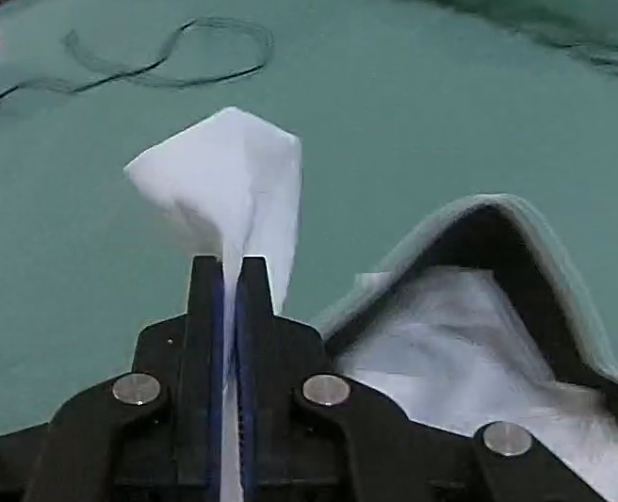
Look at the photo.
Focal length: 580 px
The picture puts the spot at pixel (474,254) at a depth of 15.1in.
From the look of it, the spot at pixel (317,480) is 3.0in from the camera.
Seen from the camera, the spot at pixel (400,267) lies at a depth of 13.8in.
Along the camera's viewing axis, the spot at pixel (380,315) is 14.9in out.
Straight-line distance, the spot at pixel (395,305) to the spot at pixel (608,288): 8.4in.
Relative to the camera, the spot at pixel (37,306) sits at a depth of 15.1in.
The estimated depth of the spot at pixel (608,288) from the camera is 18.0in.
